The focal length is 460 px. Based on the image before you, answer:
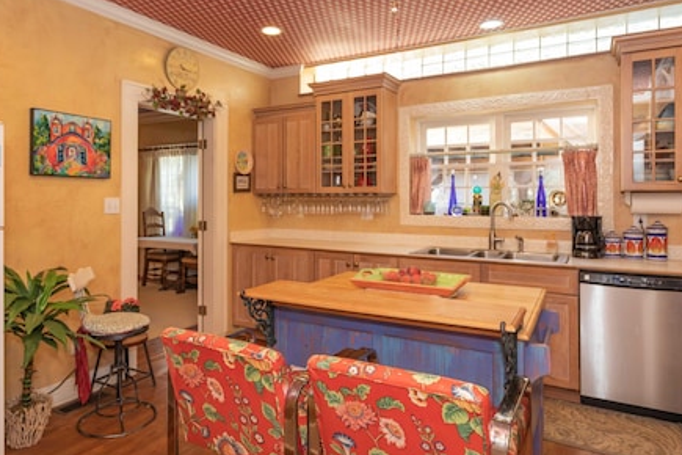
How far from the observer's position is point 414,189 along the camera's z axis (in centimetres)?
428

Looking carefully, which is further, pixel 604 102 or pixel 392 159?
pixel 392 159

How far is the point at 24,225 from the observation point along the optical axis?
275cm

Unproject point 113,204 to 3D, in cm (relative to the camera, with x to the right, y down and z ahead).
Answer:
(-163, -17, 327)

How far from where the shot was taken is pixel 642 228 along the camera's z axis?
11.0 feet

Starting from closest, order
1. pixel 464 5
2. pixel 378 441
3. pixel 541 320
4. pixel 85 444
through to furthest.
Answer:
pixel 378 441 < pixel 541 320 < pixel 85 444 < pixel 464 5

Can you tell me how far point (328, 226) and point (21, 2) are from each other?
10.1ft

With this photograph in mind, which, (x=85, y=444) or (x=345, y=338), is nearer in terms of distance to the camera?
(x=345, y=338)

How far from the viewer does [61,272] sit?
2.92 metres

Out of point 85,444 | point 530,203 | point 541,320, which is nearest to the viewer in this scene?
point 541,320

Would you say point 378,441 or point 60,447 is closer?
point 378,441

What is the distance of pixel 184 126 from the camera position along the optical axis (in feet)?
23.4

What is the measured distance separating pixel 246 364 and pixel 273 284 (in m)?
0.97

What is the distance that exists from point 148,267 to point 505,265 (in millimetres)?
5368

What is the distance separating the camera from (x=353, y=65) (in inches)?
182

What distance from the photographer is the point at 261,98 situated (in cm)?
478

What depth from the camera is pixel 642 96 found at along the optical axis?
3.12m

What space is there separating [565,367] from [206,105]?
133 inches

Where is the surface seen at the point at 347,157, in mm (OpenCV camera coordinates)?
(55, -661, 4299)

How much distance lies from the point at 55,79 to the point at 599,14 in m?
3.82

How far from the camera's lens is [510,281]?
3.29 meters

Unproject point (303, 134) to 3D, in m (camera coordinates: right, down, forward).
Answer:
(-0.38, -0.93, 4.51)

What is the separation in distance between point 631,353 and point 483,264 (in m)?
1.00
